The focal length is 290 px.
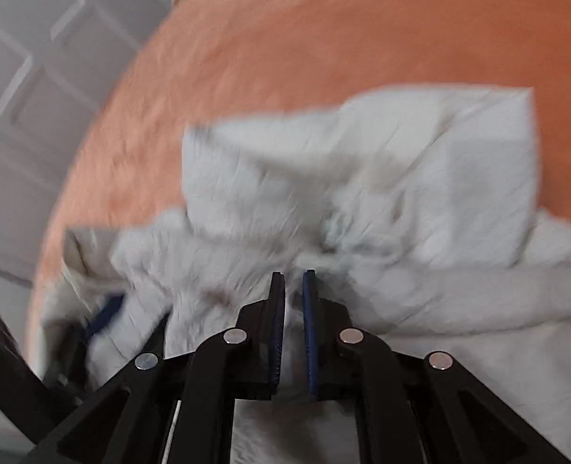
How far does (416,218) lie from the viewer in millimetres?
115

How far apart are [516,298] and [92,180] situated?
0.548 metres

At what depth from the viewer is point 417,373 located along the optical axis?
0.214 ft

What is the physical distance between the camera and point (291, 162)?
0.541 ft

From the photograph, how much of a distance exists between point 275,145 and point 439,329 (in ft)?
0.442

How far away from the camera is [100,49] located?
0.930 metres

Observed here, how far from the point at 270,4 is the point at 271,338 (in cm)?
47.2

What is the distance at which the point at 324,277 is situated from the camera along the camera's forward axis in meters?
0.120

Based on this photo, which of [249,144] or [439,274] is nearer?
[439,274]

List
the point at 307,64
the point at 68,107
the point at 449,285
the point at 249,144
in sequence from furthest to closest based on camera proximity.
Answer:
the point at 68,107 → the point at 307,64 → the point at 249,144 → the point at 449,285

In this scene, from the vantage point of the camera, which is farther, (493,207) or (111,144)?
(111,144)

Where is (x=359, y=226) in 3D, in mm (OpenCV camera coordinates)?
(32, -2, 125)

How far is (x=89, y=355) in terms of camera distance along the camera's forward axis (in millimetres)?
178

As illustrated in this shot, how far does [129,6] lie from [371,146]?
1605 millimetres

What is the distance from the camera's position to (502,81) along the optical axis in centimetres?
15.4

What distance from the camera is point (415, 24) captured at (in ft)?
0.690

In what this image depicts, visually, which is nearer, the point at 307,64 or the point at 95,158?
the point at 307,64

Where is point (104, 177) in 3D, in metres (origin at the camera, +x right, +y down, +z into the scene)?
(-0.285, -0.080, 0.387)

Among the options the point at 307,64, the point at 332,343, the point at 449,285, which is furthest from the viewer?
the point at 307,64

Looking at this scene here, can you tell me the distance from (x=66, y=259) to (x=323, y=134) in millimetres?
233

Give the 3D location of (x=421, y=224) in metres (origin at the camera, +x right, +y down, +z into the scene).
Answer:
(0.058, -0.002, 0.114)

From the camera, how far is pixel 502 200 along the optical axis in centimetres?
9.9

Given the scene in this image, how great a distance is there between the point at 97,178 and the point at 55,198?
80.9 cm
